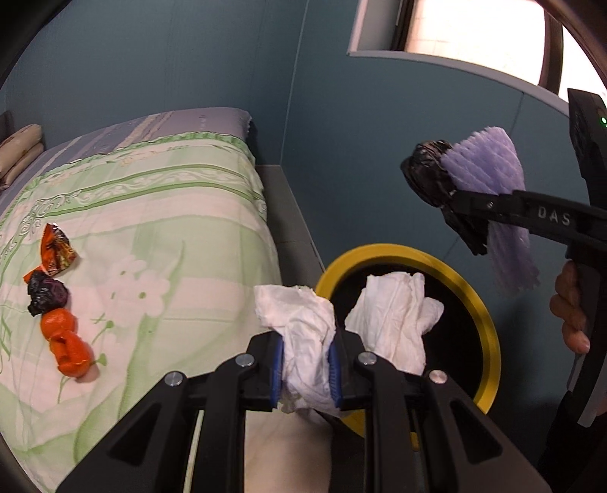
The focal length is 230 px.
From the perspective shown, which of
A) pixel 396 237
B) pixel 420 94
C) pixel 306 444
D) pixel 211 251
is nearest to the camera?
pixel 306 444

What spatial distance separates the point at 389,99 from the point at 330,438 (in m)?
0.707

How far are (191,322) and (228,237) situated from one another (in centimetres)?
14.4

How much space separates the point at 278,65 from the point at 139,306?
5.273 feet

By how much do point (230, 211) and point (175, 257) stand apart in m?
0.131

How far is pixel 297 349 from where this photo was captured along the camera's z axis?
91mm

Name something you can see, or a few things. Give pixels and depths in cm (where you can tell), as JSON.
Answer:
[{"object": "foam sleeve", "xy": [493, 182], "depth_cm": 11.7}, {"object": "green-and-white patterned bedspread", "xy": [170, 227], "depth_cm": 30.6}, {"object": "crumpled white tissue wad", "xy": [303, 334], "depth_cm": 9.2}, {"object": "round yellow-rimmed trash bin", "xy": [479, 305], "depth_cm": 26.4}, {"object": "twisted orange foil snack wrapper", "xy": [54, 248]}, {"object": "small black crumpled bag", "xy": [47, 298]}]

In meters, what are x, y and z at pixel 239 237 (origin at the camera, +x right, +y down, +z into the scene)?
(-0.095, -0.029, 0.333)

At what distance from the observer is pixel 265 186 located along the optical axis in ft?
4.751

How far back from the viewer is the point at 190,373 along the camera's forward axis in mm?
179

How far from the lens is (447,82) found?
0.296 m

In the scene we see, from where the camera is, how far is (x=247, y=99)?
1271 mm

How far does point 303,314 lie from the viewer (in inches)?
3.99

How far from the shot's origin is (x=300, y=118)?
1.187 meters

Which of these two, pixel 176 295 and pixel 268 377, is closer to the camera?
pixel 268 377

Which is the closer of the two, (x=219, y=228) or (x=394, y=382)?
(x=394, y=382)

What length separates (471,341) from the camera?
0.260 meters

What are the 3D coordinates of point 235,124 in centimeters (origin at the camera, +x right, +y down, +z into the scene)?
(-32.3, -62.1, 93.3)
